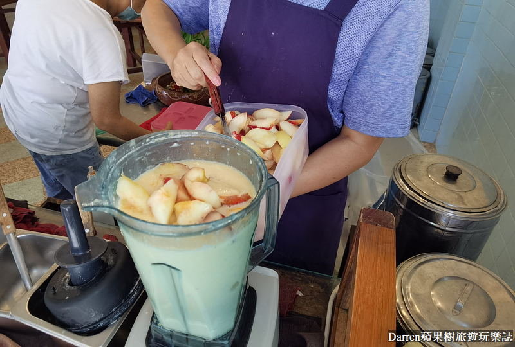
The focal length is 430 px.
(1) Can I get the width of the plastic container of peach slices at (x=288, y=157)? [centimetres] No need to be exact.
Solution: Approx. 19 centimetres
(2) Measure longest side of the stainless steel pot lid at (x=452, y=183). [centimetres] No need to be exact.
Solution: Approx. 23 centimetres
